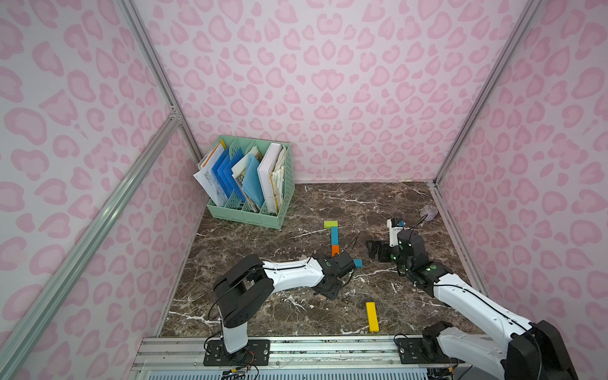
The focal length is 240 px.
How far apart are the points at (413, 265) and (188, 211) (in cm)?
94.8
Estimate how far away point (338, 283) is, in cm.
79.3
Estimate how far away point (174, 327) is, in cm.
80.6
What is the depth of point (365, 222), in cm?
107.4
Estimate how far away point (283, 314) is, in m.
0.831
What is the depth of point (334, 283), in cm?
79.3
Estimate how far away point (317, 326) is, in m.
0.802
